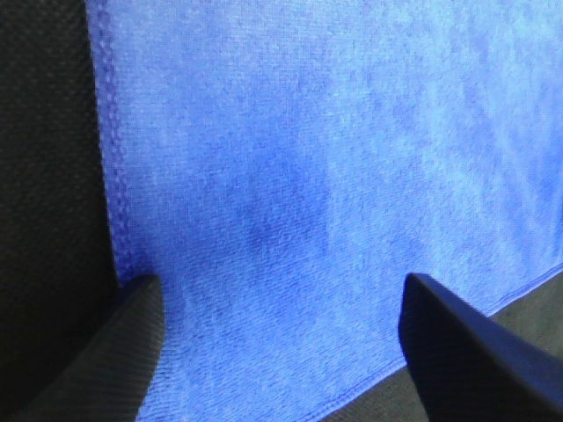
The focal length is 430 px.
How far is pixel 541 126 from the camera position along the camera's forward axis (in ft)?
0.852

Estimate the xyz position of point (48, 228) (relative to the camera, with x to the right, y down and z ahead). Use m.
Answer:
(-0.055, 0.009, 0.104)

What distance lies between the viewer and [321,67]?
0.492 ft

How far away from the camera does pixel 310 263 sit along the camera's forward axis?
15.8 cm

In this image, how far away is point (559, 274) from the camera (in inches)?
12.09

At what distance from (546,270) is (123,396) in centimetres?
28.9

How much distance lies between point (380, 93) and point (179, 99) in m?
0.085

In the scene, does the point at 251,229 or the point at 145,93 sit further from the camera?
the point at 251,229

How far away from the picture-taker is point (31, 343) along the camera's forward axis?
0.343 ft

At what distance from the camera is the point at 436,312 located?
3.86 inches

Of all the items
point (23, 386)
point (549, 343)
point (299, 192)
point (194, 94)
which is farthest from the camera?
point (549, 343)

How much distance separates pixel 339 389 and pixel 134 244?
10.9 cm

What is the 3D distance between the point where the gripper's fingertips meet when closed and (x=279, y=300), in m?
0.030

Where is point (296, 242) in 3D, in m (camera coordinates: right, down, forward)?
(0.006, 0.018, 0.152)

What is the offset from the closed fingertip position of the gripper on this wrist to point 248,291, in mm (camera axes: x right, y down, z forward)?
(-10, 1, 21)

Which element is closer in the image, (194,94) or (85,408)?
(85,408)

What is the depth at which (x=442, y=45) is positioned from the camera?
0.191m

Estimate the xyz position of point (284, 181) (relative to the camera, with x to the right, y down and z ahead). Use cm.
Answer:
(0.2, -0.3, 14.6)

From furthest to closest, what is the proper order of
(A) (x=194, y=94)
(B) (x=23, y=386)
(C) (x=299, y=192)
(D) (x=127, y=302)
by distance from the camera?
(C) (x=299, y=192) > (A) (x=194, y=94) > (D) (x=127, y=302) > (B) (x=23, y=386)

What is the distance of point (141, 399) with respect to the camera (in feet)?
0.349

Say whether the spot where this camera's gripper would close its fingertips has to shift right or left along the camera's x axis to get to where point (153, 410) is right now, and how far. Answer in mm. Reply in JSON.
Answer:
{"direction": "left", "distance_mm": 36}

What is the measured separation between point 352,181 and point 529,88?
0.481 ft

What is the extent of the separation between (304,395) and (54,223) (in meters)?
0.111

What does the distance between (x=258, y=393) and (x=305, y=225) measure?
0.060 meters

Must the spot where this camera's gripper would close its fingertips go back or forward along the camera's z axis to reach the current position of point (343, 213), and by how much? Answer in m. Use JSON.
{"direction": "forward", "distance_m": 0.044}

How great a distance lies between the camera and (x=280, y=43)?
0.138m

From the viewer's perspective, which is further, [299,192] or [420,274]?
[299,192]
